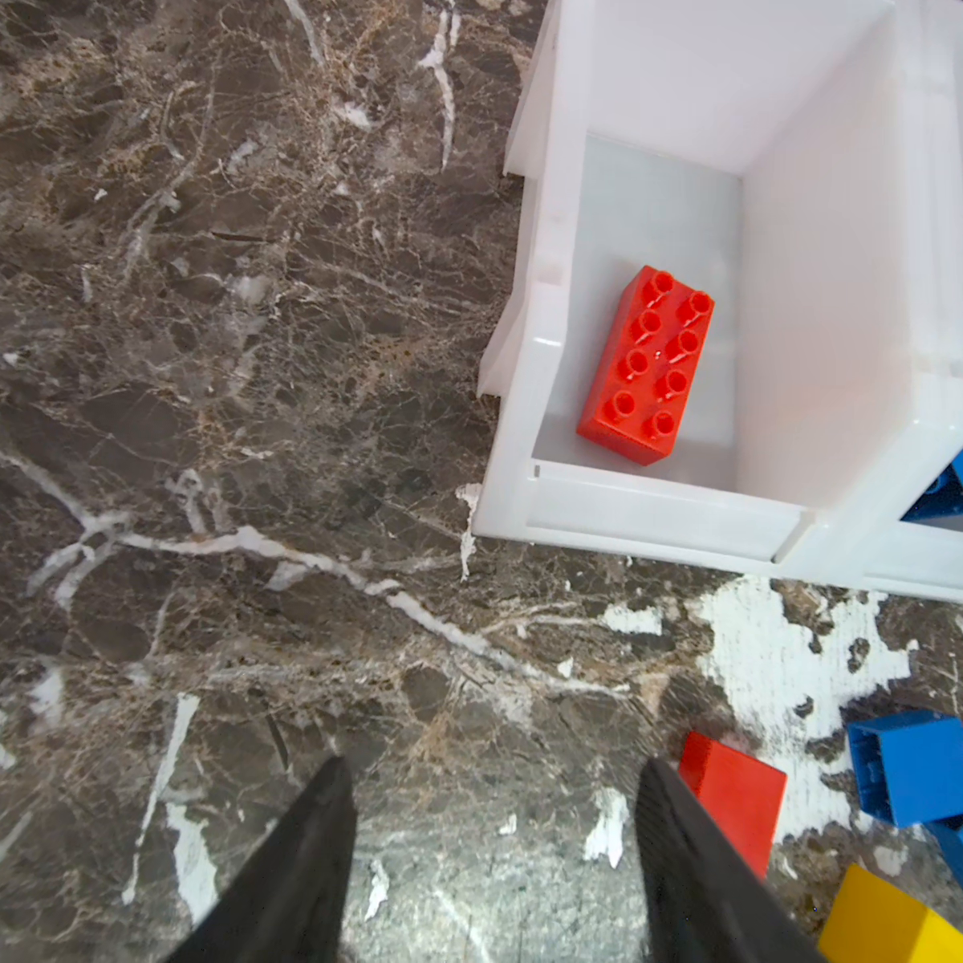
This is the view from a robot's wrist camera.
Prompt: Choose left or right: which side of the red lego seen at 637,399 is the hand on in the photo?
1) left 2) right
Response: 1)

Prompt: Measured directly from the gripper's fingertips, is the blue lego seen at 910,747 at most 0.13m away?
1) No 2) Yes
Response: 1)

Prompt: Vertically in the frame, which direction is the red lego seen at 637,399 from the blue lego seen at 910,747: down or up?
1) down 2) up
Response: 2)

